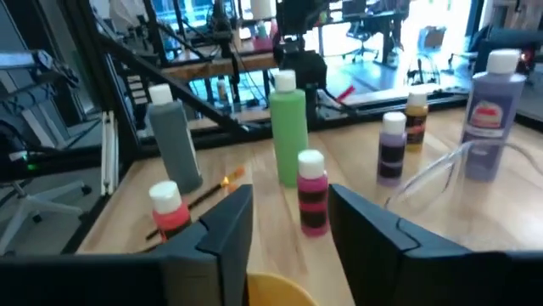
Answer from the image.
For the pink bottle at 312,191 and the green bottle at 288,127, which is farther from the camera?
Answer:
the green bottle
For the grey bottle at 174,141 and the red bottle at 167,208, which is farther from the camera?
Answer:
the grey bottle
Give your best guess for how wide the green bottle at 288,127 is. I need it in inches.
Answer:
about 1.9 inches
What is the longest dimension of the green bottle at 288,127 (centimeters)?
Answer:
about 16.3 centimeters
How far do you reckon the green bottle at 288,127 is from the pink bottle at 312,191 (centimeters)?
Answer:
about 10.8 centimeters
